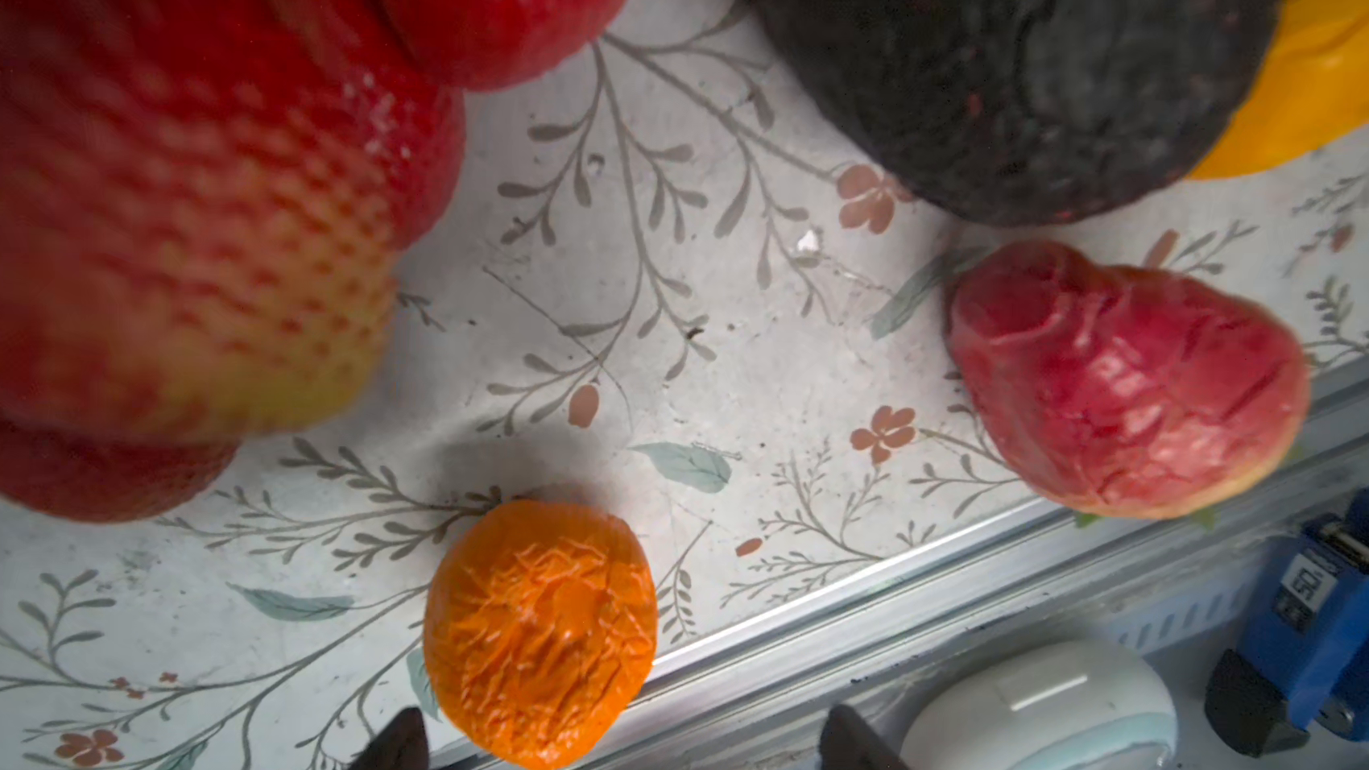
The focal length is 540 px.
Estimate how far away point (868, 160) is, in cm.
11.4
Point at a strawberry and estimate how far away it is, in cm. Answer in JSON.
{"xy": [200, 230], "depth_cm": 3.6}
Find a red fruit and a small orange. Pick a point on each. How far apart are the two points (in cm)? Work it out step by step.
Red fruit: pixel (1134, 378), depth ~ 10.1 cm
Small orange: pixel (543, 613), depth ~ 11.2 cm
Difference across the image ~ 12.0 cm
Depth difference = 11.2 - 10.1 = 1.1 cm
Total distance = sqrt(difference across the image**2 + depth difference**2) = sqrt(12.0**2 + 1.1**2) = 12.1 cm
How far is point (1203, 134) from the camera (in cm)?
7.2
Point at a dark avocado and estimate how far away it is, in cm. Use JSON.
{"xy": [1037, 79], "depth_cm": 6.4}
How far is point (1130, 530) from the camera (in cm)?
20.2
